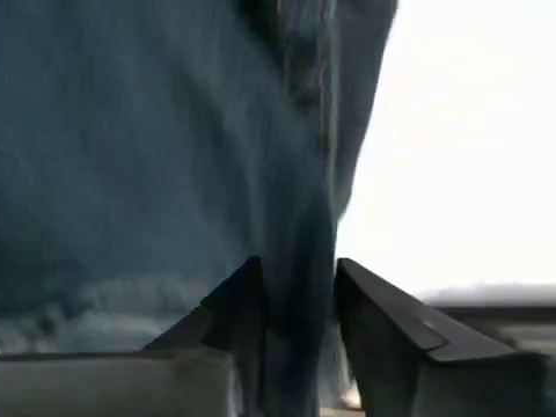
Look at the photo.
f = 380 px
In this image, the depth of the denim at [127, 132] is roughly 148 mm.
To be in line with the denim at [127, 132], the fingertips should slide 65 mm left.
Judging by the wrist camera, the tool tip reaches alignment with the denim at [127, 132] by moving up.
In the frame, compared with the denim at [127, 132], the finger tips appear lower.
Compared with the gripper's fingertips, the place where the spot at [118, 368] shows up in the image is lower.
